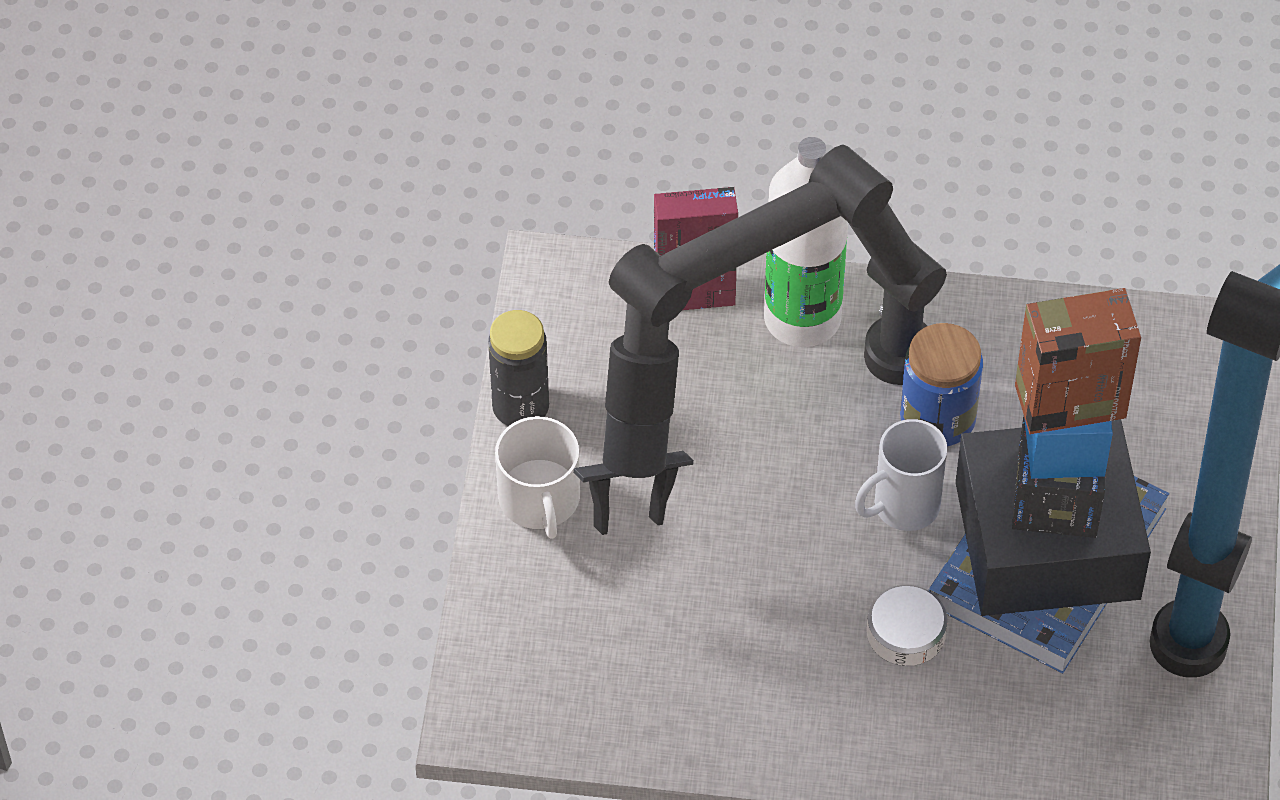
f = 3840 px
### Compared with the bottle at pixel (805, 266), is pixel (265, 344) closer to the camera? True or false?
False.

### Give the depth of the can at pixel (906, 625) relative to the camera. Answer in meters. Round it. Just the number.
4.1

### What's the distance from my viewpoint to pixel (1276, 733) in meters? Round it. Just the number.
5.1

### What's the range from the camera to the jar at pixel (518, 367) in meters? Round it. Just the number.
4.2

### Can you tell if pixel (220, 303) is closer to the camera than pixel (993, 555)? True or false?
False.

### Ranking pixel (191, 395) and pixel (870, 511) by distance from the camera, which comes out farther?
pixel (191, 395)

